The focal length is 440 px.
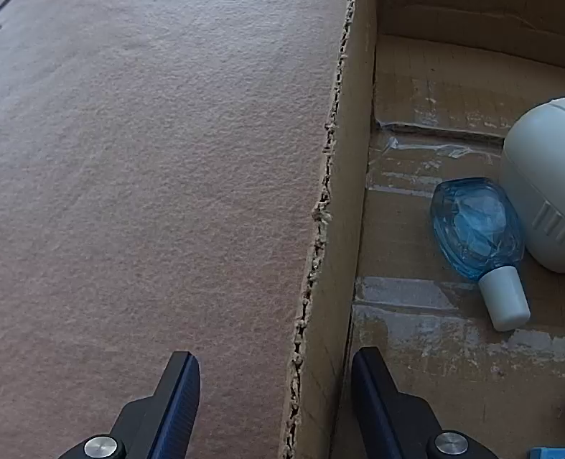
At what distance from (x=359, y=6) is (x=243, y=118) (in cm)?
7.4

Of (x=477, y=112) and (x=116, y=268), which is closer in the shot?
(x=116, y=268)

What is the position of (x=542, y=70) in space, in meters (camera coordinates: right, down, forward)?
(0.146, -0.091, 0.206)

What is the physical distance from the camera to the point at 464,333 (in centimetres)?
12.9

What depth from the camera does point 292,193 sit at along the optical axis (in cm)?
17.0

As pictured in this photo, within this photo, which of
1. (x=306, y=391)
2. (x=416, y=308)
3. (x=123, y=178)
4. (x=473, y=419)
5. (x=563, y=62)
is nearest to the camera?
(x=306, y=391)

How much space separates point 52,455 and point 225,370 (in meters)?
0.067

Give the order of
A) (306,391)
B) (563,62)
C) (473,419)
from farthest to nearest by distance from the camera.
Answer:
(563,62), (473,419), (306,391)

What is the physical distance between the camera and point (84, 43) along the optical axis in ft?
0.826

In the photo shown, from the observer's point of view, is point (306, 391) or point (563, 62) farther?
point (563, 62)

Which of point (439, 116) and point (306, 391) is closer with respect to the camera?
point (306, 391)

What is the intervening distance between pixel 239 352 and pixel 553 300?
0.359 ft

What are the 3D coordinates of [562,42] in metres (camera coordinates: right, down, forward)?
(0.158, -0.108, 0.197)

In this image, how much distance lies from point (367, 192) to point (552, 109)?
2.99 inches

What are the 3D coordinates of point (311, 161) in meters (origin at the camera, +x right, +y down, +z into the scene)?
(0.012, -0.027, 0.178)

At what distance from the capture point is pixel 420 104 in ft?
0.610

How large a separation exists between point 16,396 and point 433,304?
148mm

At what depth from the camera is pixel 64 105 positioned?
0.215 meters

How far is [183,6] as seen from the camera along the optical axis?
0.265 meters

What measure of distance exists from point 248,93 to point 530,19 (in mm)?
161

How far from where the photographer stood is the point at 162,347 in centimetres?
13.8

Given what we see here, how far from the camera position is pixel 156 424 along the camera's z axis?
8.3cm

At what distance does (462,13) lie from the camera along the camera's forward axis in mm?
205
